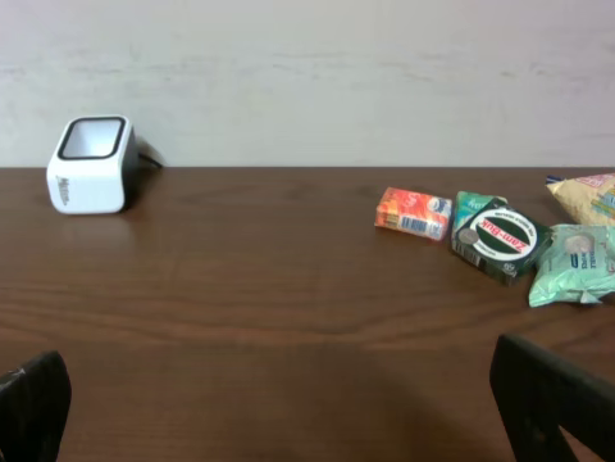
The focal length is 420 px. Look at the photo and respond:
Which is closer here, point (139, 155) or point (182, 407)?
point (182, 407)

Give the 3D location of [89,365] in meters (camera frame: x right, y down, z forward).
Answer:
(-0.164, 0.100, 0.297)

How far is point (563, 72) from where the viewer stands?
1.886ft

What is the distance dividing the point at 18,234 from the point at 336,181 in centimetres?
39.9

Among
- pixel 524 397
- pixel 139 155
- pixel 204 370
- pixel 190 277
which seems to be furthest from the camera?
pixel 139 155

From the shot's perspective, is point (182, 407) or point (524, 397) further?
point (182, 407)

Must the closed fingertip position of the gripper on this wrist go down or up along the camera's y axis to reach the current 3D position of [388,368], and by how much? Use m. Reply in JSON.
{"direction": "down", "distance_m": 0.065}

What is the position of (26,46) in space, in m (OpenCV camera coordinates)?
(-0.376, -0.247, 0.518)

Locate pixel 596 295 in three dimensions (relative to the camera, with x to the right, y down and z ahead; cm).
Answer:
(23.6, 5.3, 36.3)

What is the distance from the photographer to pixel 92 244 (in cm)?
43.1

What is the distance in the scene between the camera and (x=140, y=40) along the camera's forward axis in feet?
1.71

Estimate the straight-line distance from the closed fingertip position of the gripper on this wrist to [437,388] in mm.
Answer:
236

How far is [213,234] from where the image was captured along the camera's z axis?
1.496ft

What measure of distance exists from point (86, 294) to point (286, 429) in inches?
8.76

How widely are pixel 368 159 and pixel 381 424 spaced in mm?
423

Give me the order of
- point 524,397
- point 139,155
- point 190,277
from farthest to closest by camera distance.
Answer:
point 139,155 → point 190,277 → point 524,397

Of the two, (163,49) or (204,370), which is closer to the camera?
(204,370)

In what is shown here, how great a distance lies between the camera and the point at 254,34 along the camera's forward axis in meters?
0.53

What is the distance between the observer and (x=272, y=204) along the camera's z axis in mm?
519

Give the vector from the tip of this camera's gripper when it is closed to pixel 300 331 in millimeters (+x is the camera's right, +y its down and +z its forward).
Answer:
(3, 47, 242)

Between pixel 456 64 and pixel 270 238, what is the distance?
0.34 metres

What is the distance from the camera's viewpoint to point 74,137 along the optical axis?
19.53 inches

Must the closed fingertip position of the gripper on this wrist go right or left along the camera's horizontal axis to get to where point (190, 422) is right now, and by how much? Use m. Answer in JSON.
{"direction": "left", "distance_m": 0.067}

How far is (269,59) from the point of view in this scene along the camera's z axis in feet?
1.78

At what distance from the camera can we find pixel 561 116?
0.60 meters

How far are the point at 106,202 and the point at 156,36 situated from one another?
227mm

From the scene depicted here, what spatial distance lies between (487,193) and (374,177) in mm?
145
